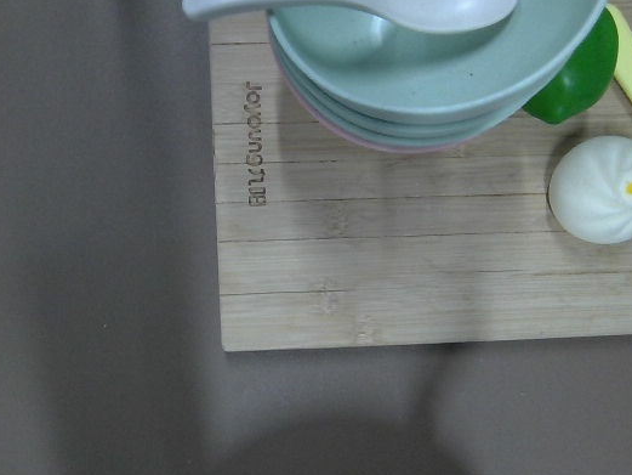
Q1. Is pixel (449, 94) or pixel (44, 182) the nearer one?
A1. Pixel (449, 94) is closest.

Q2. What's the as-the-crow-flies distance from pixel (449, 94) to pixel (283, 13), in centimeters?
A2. I'd say 8.2 cm.

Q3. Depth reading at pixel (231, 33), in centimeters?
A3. Approximately 31.7 cm.

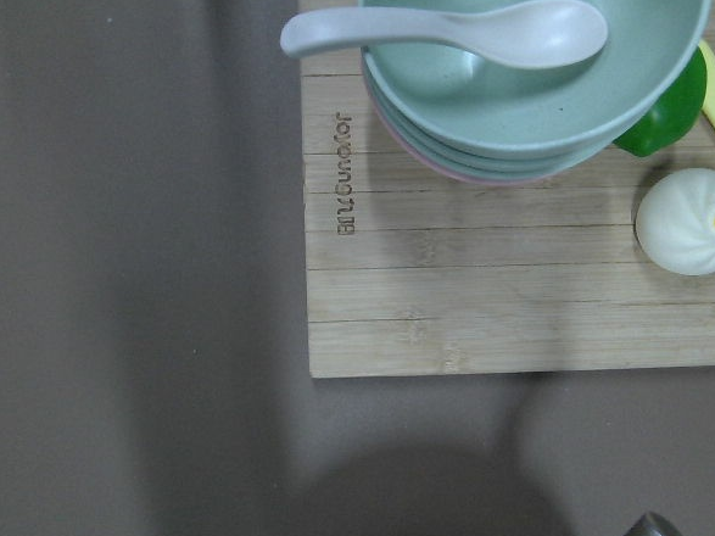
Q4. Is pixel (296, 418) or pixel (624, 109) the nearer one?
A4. Pixel (624, 109) is closest.

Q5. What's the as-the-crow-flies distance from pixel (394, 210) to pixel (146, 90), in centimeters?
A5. I'd say 16.3 cm.

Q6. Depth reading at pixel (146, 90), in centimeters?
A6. Approximately 33.7 cm.

